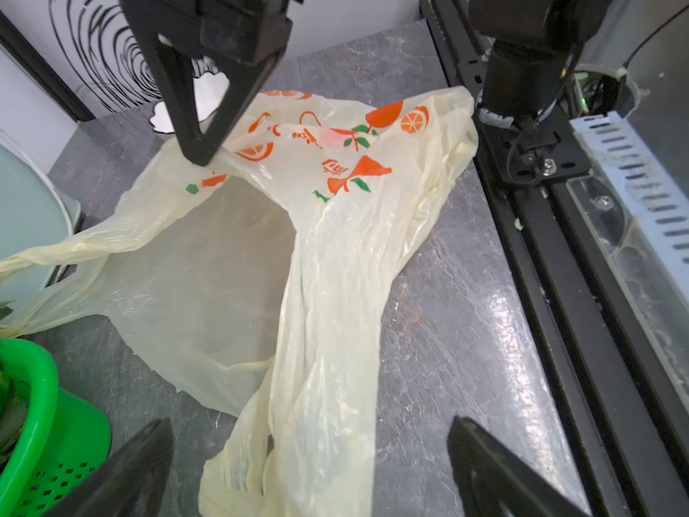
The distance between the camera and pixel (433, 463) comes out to 0.20 m.
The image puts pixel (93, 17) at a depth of 0.49 m.
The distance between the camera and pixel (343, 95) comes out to 0.43 m.
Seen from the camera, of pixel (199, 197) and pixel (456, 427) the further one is pixel (199, 197).
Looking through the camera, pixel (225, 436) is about 0.23 m away.
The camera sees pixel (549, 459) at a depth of 0.20 m.
